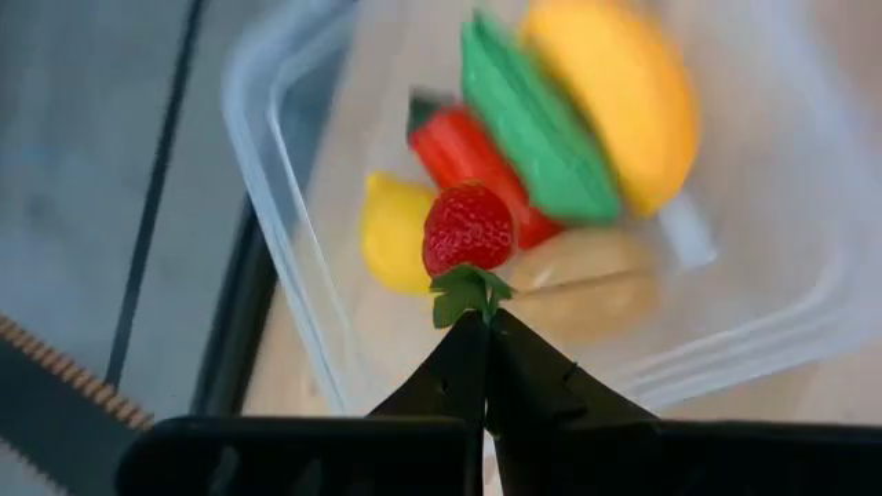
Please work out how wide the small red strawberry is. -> ~2.3 cm
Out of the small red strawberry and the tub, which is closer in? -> The small red strawberry
